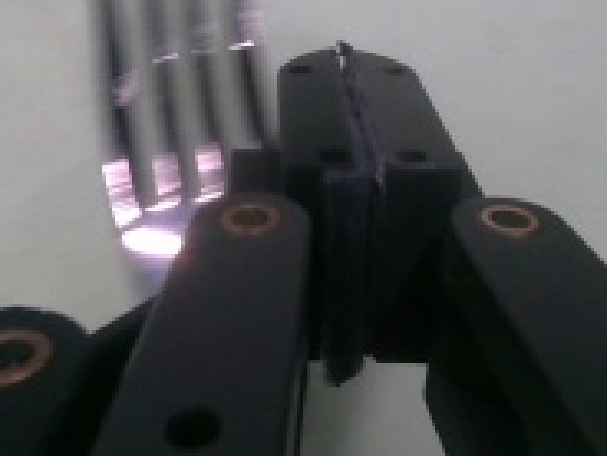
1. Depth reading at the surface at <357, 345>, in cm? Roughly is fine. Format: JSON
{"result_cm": 9}
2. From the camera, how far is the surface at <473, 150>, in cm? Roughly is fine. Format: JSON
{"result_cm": 11}
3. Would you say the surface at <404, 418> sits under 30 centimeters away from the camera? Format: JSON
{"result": true}
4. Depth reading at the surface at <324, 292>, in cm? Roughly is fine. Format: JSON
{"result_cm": 8}
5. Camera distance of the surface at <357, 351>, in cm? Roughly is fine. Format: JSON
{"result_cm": 9}
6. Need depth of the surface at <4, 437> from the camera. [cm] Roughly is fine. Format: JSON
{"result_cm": 5}
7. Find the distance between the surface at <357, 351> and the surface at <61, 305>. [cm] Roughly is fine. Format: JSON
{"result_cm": 4}
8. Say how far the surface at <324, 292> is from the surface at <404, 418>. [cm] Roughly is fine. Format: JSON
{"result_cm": 3}
